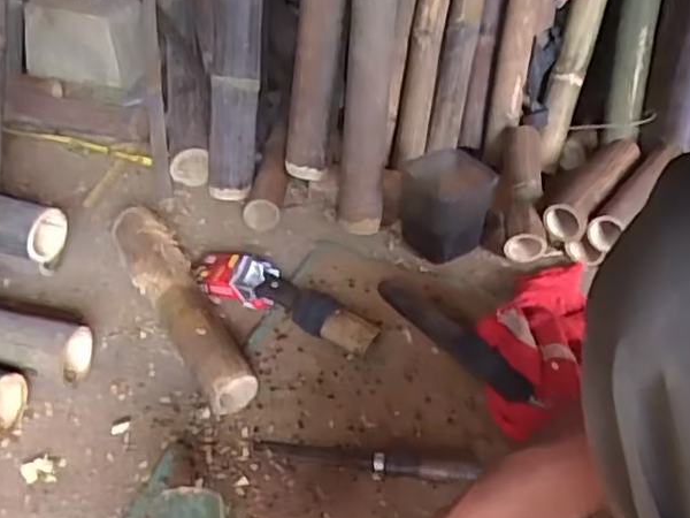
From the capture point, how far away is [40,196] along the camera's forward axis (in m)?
1.10

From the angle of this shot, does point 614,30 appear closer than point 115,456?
No

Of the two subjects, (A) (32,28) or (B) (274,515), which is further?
(A) (32,28)

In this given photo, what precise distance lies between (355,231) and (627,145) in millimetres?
465

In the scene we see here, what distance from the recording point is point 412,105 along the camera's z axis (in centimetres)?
116.1

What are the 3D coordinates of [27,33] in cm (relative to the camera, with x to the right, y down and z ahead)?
(-61.7, -43.6, 133.9)

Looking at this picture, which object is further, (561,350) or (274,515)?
(561,350)

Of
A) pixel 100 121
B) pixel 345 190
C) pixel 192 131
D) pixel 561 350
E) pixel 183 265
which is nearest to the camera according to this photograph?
pixel 561 350

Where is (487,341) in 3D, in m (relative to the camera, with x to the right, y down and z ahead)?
(0.168, 0.097, 0.838)

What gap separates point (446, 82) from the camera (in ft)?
3.78

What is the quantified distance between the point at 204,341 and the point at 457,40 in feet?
2.20

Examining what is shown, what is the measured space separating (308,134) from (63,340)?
461 mm

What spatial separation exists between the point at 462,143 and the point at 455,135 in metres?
0.02

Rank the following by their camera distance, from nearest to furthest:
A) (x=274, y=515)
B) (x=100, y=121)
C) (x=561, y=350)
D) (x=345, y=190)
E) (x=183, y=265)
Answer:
(x=274, y=515) → (x=561, y=350) → (x=183, y=265) → (x=345, y=190) → (x=100, y=121)

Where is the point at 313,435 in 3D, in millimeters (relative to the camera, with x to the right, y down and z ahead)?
(-34, 187, 749)

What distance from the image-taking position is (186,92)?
3.805ft

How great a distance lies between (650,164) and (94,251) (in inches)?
32.35

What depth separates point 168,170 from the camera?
1115 millimetres

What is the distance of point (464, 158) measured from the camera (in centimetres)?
102.4

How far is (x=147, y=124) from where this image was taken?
1.19m

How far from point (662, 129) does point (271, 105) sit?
719 mm

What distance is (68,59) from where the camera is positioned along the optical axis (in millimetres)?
1360

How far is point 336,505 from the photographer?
26.92 inches
